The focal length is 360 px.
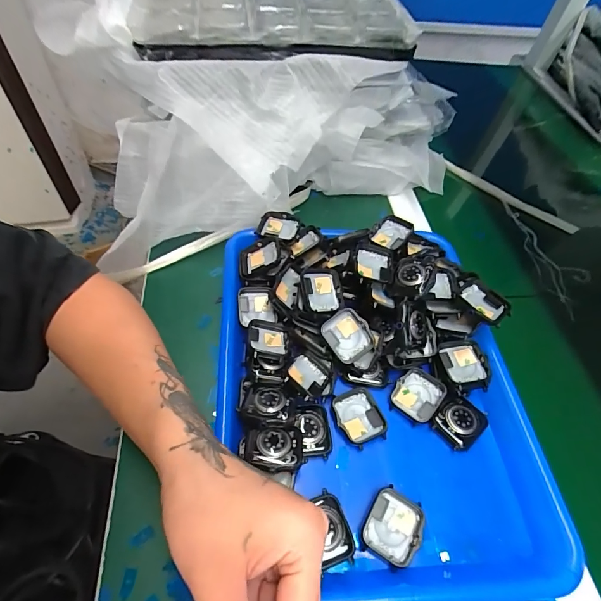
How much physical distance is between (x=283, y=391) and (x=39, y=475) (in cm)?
27.1

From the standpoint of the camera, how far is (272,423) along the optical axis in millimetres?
270

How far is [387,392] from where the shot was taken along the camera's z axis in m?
0.32

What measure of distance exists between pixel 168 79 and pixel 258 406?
0.32 meters

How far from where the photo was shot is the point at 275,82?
0.37m

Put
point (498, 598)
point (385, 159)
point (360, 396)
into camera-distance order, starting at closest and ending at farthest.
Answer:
point (498, 598), point (360, 396), point (385, 159)

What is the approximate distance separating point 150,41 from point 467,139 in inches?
30.49

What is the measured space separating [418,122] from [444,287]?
0.721ft

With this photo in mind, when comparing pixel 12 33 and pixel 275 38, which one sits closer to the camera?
pixel 275 38

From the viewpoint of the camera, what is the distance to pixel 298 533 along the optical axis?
0.548ft

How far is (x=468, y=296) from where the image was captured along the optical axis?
335mm

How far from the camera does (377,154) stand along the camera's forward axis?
45.7 cm

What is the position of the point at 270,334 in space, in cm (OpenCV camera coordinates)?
(-2.8, 3.2, 32.7)

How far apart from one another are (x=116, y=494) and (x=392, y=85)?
471 mm

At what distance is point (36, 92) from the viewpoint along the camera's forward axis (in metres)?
1.13

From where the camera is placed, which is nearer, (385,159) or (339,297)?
(339,297)

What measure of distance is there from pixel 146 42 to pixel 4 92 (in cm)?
99.0

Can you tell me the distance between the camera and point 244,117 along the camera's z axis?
0.37 m

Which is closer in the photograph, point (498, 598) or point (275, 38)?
point (498, 598)

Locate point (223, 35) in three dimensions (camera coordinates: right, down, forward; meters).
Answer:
(-0.078, -0.265, 0.375)

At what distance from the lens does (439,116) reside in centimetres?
44.8

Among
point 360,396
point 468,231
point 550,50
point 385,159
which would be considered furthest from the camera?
point 550,50

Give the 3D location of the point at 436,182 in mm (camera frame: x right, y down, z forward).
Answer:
(185, -158, 506)
